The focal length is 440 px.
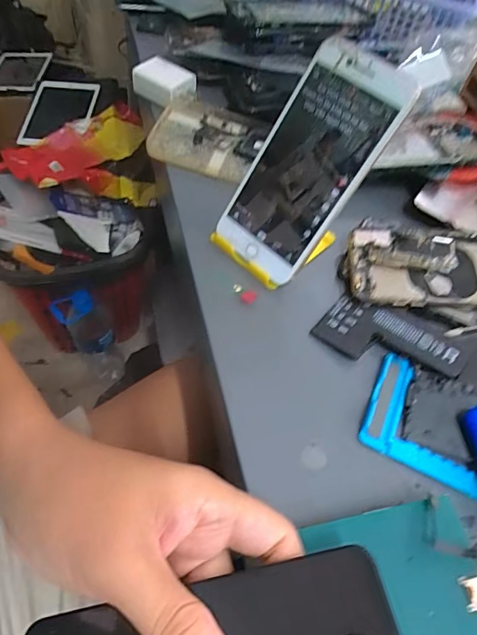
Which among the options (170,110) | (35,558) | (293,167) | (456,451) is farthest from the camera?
(170,110)

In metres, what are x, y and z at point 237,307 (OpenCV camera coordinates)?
(-0.001, -0.007, 0.319)

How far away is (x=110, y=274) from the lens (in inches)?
32.02

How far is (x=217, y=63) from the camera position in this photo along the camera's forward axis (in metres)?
0.446

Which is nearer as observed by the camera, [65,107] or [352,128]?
[352,128]

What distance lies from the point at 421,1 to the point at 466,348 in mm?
432

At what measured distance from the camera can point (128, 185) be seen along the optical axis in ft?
2.801

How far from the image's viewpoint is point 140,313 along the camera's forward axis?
1.100 m

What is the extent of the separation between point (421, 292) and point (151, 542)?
0.825ft

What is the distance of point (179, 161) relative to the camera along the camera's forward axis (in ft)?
1.308

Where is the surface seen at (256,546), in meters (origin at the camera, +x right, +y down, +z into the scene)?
(0.009, 0.108, 0.206)

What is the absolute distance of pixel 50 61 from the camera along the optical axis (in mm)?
1457

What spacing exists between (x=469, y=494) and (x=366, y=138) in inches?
9.02

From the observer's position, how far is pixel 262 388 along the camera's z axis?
293 millimetres

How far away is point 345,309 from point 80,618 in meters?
0.242

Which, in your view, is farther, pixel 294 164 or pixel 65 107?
pixel 65 107

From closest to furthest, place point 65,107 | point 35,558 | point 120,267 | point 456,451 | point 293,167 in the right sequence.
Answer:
point 35,558
point 456,451
point 293,167
point 120,267
point 65,107

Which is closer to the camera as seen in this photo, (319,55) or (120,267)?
(319,55)

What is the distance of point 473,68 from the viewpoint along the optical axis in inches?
17.22

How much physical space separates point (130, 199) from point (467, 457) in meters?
0.767

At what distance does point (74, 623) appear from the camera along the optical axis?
197 mm

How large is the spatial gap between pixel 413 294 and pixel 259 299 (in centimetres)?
11.5

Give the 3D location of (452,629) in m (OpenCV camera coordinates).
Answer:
(0.103, 0.150, 0.209)
